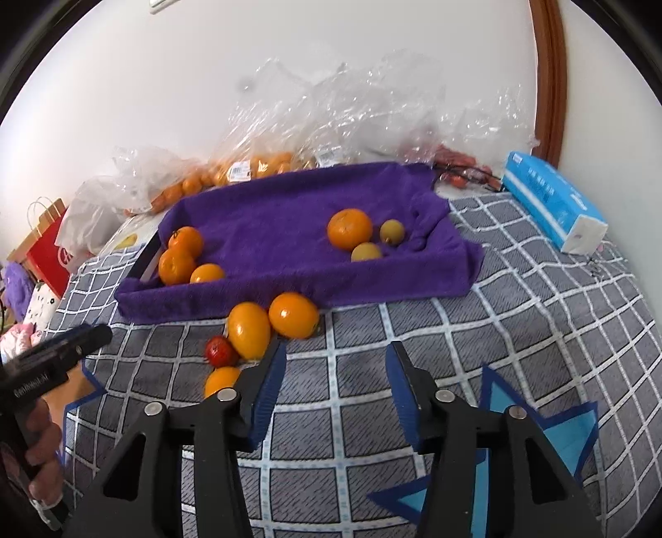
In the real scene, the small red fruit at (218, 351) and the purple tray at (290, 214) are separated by 19.4 cm, point to point.
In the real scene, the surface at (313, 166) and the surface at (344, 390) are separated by 32.9 cm, point to point.
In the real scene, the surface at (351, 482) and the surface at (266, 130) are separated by 47.7 cm, point to point.
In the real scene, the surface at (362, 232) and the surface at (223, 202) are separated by 22.3 cm, point to point.
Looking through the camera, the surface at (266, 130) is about 37.6 cm away.
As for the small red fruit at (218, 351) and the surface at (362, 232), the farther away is the surface at (362, 232).
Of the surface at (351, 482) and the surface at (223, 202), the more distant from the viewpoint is the surface at (223, 202).
